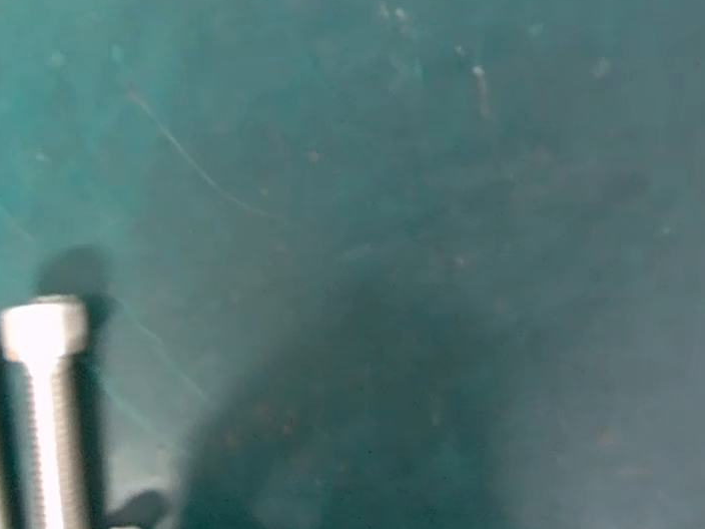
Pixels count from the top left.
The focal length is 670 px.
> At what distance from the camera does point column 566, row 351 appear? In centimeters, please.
I'd estimate 10.7 cm.
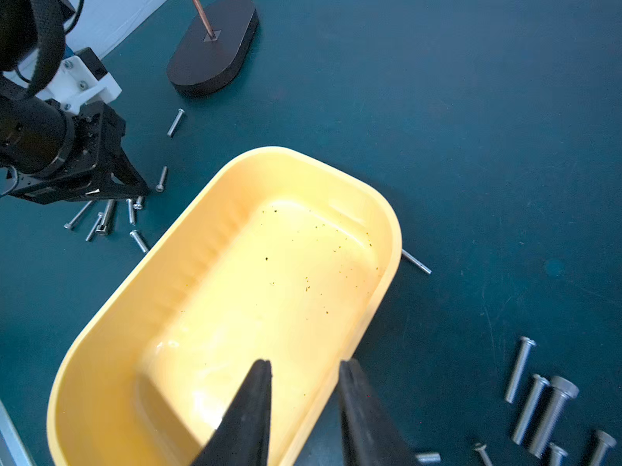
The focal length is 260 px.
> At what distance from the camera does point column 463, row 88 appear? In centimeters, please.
I'd estimate 32.6 cm.
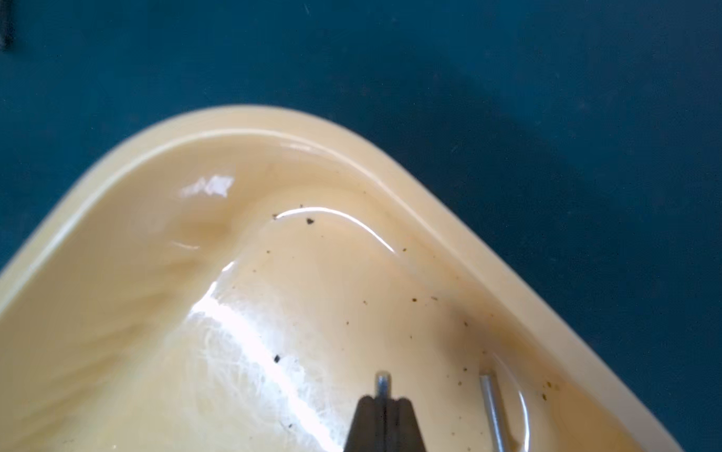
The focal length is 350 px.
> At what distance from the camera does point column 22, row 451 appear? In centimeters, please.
I'd estimate 13.0 cm.
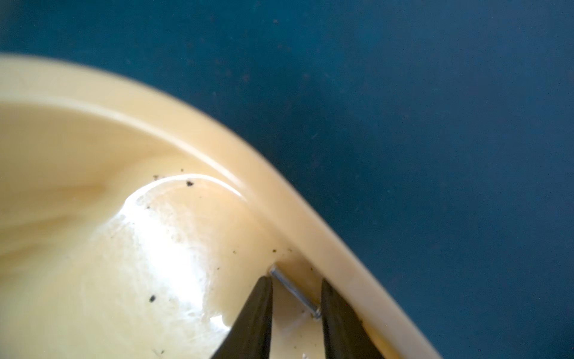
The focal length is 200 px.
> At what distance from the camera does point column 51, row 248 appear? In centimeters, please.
I'd estimate 8.3 cm.
